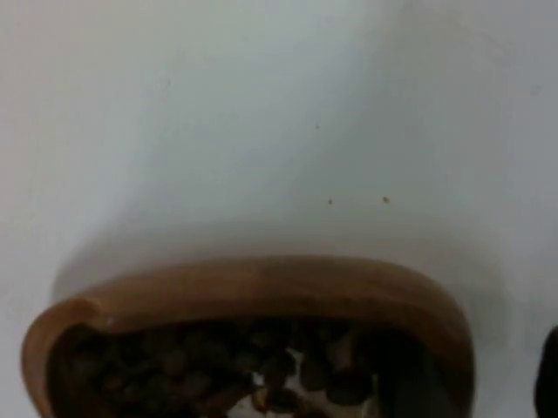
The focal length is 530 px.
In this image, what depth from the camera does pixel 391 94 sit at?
4.73 inches

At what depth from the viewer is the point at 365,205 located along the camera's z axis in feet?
0.410

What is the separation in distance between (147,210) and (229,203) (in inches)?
0.76

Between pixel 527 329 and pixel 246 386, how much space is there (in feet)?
0.228

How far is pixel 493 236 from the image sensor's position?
12.6 centimetres

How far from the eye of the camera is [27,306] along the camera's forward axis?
5.09 inches

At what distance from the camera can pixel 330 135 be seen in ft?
0.399

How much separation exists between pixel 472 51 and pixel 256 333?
0.257 ft

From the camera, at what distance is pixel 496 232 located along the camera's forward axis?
4.97 inches

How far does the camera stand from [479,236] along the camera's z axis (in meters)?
0.126

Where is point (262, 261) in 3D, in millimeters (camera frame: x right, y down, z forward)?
(-3, 9, 122)

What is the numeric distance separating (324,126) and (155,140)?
0.127 ft

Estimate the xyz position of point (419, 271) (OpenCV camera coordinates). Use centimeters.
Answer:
(3.4, 1.1, 12.8)

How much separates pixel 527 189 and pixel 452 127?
0.076ft

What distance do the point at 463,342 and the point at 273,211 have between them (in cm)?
5.4

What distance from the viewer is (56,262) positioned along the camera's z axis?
0.418 feet

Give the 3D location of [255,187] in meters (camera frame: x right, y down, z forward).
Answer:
(-0.005, -0.009, 0.124)

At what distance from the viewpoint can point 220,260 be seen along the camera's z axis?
12.7 centimetres
